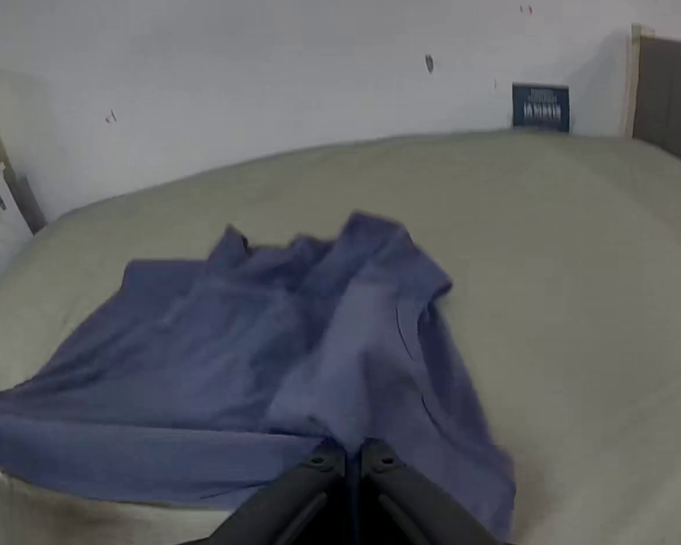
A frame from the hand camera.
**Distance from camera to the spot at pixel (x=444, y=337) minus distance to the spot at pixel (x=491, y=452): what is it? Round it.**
About 7cm

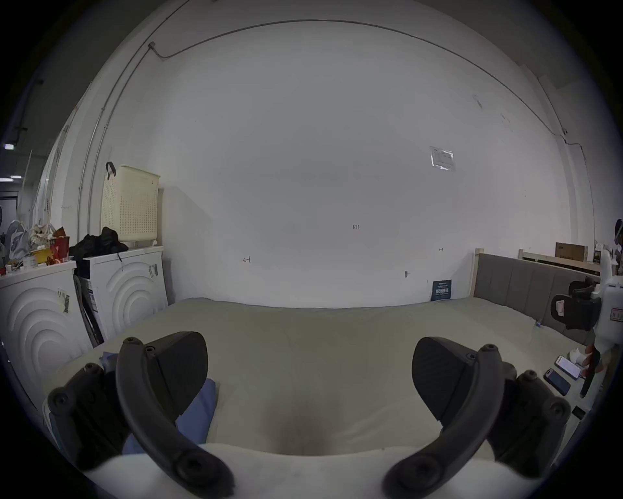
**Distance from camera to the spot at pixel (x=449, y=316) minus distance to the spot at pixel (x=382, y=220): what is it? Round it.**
About -27cm

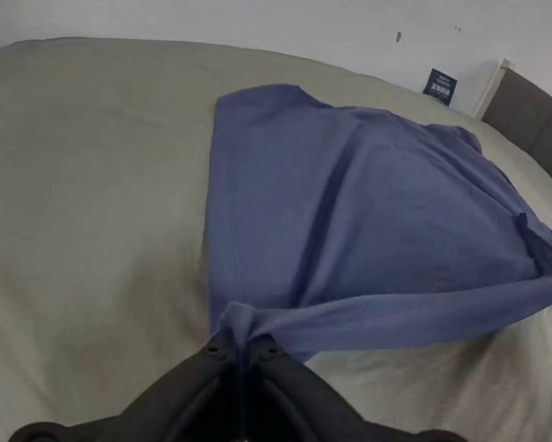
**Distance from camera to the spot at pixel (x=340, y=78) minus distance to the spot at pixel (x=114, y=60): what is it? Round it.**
About 25cm

